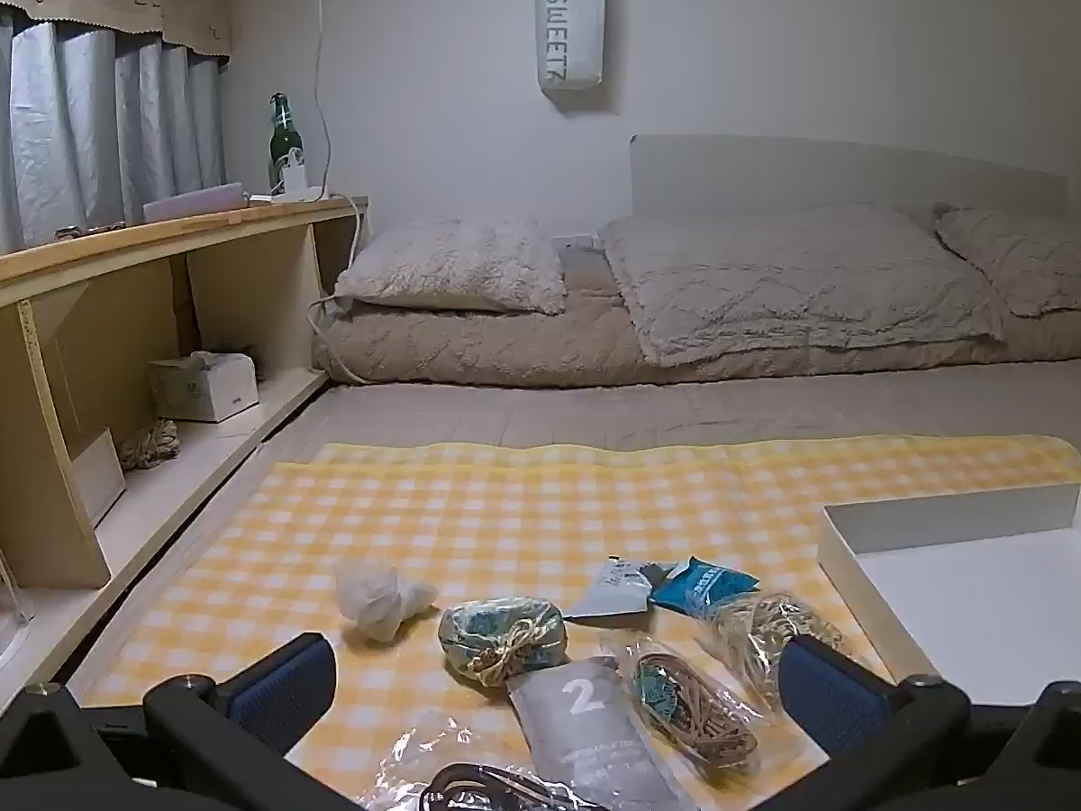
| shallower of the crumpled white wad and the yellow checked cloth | The crumpled white wad |
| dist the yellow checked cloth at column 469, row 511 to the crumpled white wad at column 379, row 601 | 229 millimeters |
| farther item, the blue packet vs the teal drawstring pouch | The blue packet |
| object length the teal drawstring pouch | 85 millimeters |
